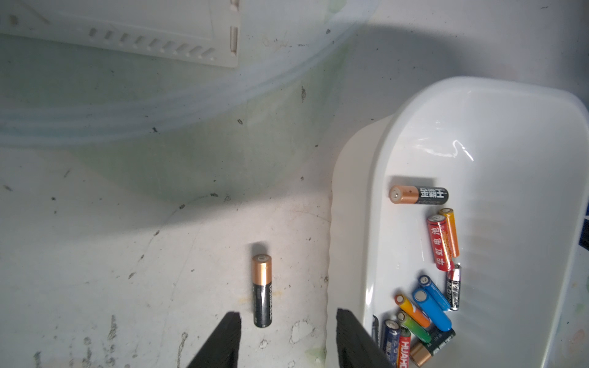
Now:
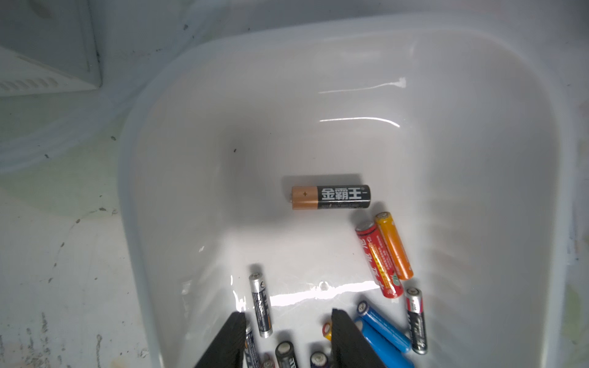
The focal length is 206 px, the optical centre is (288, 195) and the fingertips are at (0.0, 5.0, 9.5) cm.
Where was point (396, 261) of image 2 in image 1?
[451, 243]
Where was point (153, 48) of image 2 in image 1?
[296, 42]
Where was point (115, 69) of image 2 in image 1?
[255, 53]
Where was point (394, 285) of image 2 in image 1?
[450, 262]
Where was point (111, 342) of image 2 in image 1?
[199, 338]
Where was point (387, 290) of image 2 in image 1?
[446, 265]
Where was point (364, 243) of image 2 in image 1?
[437, 230]
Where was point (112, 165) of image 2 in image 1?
[235, 149]
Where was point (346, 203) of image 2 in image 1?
[434, 200]
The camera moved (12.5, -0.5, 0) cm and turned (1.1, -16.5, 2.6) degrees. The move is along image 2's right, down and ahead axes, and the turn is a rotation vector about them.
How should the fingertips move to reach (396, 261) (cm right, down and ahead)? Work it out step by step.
Match in image 1: (451, 243)
Lens distortion: small
Without the rotation = (451, 243) rotated by (-1.1, 16.5, -2.6) degrees = (586, 254)
Shift in x = 586 - 396 = 190 px
Pixels from centre = 586 - 288 = 298 px
Depth = (focal length × move right - pixels from centre × move ahead) / shift = (206 × 12.5 - 298 × 0) / 190 = (2575 - 0) / 190 = 2575 / 190 = 13.6 cm
Right of the camera ≈ 7.1 cm
Down from the camera ≈ 4.0 cm
Offset = (right, down, depth) - fingertips = (7.1, 4.0, 13.6) - (0.0, 5.0, 9.5) = (7.1, -1.0, 4.1) cm
Is that point where the fingertips would close? no
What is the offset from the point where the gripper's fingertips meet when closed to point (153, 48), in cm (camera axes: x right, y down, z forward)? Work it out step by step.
Match in image 1: (296, 42)
Lens distortion: small
Without the rotation = (296, 42) rotated by (-1.1, 16.5, -2.6) degrees = (350, 39)
Shift in x = 350 - 153 = 197 px
Pixels from centre = 350 - 288 = 62 px
Depth = (focal length × move right - pixels from centre × move ahead) / shift = (206 × 12.5 - 62 × 0) / 197 = (2575 - 0) / 197 = 2575 / 197 = 13.1 cm
Right of the camera ≈ -8.5 cm
Down from the camera ≈ -8.8 cm
Offset = (right, down, depth) - fingertips = (-8.5, -8.8, 13.1) - (0.0, 5.0, 9.5) = (-8.5, -13.8, 3.6) cm
Is that point where the fingertips would close? no
